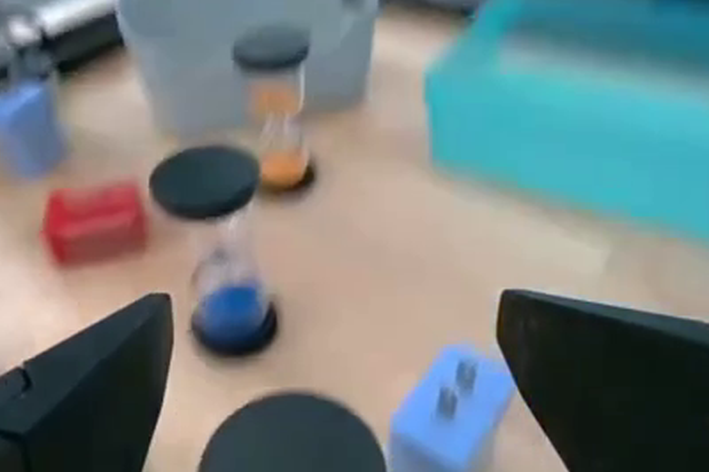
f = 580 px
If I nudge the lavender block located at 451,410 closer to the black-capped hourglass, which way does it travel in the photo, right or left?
left
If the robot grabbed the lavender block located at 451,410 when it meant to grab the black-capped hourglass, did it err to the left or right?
right
